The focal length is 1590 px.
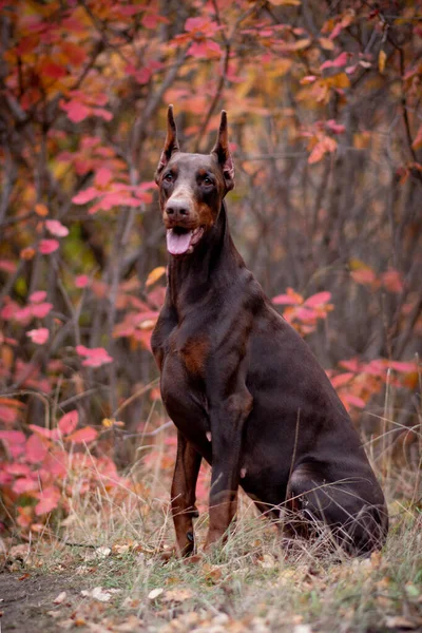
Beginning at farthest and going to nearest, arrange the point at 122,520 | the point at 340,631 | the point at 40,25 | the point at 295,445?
1. the point at 40,25
2. the point at 122,520
3. the point at 295,445
4. the point at 340,631

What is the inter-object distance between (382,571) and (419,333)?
1142 cm

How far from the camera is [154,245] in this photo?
52.1 ft

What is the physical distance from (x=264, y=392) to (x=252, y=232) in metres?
12.1

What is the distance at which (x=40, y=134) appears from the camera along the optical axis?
14453mm

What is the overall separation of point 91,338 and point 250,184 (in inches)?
88.2

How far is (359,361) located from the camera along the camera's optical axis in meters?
14.9

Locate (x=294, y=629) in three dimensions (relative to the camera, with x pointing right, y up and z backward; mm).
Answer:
(286, -1065, -5402)

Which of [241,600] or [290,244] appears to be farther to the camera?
[290,244]

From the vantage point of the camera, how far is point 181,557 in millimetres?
7672

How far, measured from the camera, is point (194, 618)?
227 inches

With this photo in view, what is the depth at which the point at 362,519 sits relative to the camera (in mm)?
7641

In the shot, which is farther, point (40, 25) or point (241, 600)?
point (40, 25)

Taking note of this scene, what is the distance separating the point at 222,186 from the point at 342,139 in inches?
259

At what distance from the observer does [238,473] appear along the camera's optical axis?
24.4 ft

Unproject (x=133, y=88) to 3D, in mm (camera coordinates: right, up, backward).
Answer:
(-722, 2126, -14766)

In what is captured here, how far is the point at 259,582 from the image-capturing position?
21.2 ft

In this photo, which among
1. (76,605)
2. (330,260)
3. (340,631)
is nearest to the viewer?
(340,631)

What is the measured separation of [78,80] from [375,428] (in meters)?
4.51

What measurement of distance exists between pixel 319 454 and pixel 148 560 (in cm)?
103

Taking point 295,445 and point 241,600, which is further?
point 295,445

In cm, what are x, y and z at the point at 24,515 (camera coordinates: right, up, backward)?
(-122, -130, -1040)

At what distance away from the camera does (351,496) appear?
774 cm
